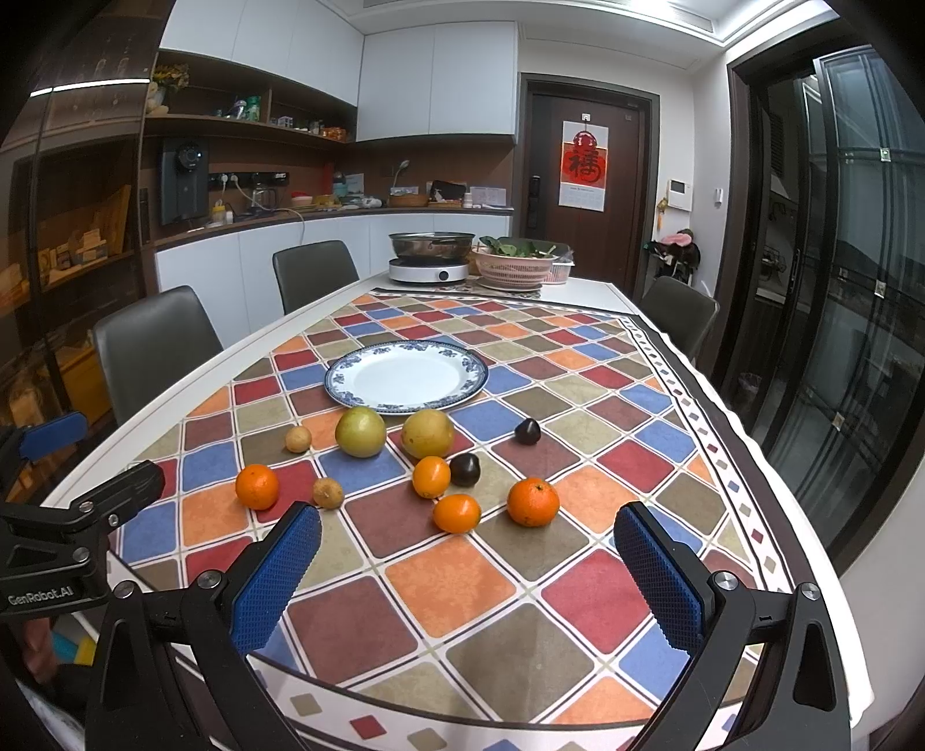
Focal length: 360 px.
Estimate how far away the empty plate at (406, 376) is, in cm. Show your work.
Real size ~ 21.5 cm
Edges: (324, 380), (487, 374)
Size in the image = sqrt((487 - 324)**2 + (380 - 374)**2) = 163 px
Distance = focal length * real size / size in the image = 360 * 21.5 / 163 = 47.5 cm
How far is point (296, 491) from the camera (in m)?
0.284
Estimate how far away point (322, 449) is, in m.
0.337
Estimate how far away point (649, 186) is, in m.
1.866
